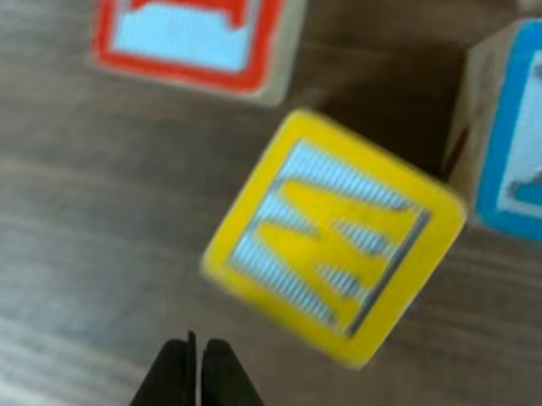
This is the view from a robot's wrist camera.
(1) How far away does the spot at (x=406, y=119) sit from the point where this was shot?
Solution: about 11.3 cm
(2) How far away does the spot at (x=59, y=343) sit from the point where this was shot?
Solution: about 12.9 cm
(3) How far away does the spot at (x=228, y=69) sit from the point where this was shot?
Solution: about 8.6 cm
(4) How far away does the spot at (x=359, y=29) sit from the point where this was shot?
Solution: about 11.2 cm
